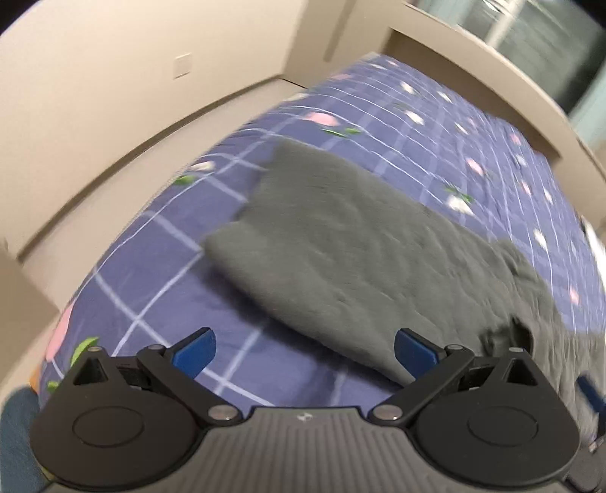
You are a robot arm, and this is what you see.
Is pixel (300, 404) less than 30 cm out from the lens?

yes

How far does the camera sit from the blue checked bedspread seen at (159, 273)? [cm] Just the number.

17.6

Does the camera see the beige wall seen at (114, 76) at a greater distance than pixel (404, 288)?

yes

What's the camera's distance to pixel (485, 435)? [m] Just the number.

0.044

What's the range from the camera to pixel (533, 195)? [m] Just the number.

0.595

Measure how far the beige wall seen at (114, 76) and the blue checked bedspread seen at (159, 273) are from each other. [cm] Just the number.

89.1

